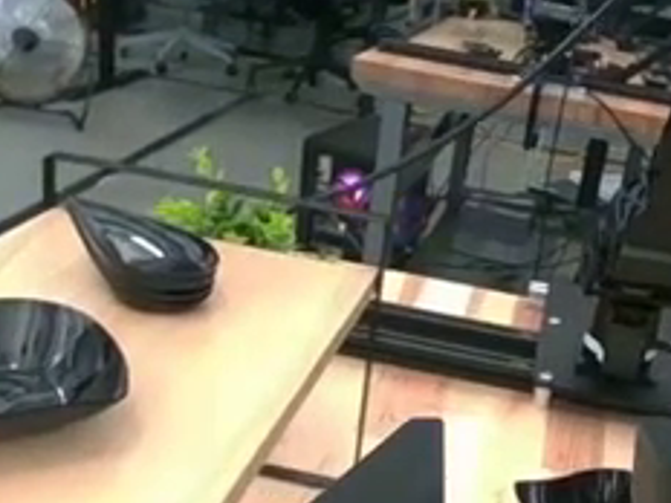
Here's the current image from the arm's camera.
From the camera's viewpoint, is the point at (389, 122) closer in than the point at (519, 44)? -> Yes
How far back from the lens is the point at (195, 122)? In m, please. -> 4.15m
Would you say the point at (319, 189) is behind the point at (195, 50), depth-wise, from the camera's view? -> No
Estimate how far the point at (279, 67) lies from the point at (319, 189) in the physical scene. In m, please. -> 2.01m
